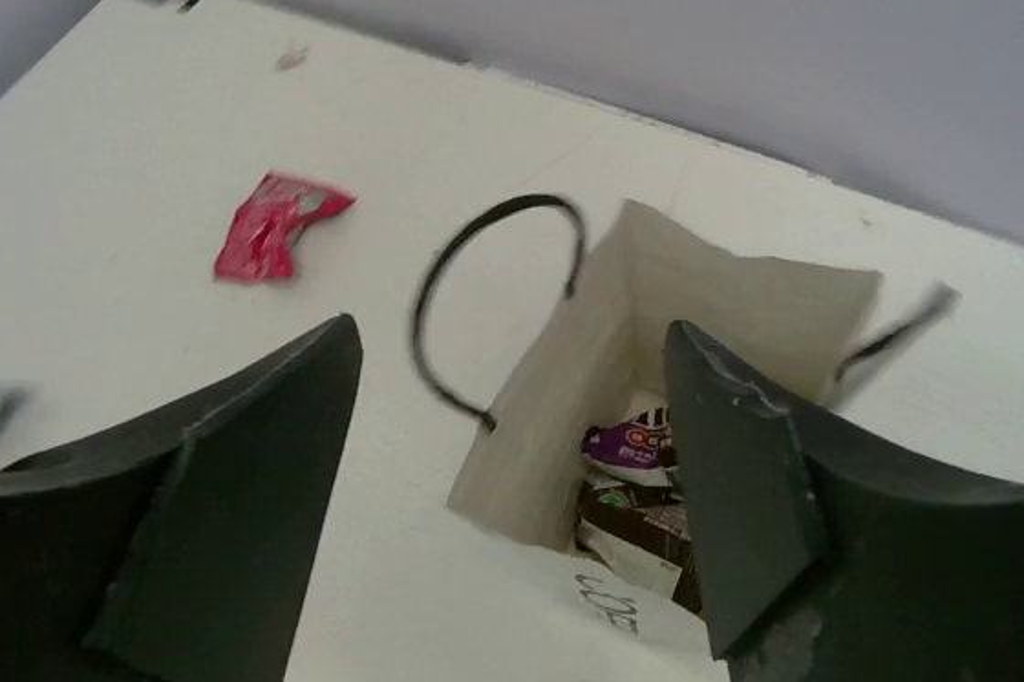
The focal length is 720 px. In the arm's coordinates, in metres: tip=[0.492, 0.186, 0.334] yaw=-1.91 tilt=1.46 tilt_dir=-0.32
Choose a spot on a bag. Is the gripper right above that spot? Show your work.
Bag: pixel (787, 315)
Where the gripper would land: (617, 576)
Gap right in the image ≈ 0.081 m
Gap up in the image ≈ 0.062 m
Image right, in the arm's axes = (cos(yaw), sin(yaw)) = (cos(-1.91), sin(-1.91)) = (-0.333, -0.943)
Image up, in the arm's axes = (-sin(yaw), cos(yaw)) = (0.943, -0.333)
Move = gap right × image right + gap up × image up = 0.081 × (-0.333, -0.943) + 0.062 × (0.943, -0.333) = (0.031, -0.097) m
New position = tip + move = (0.492, 0.186) + (0.031, -0.097) = (0.523, 0.089) m
Length of the move = √(0.031² + (-0.097)²) = 0.102 m
Lined up (within 0.02 m)? 0.102 ≥ 0.02, so no
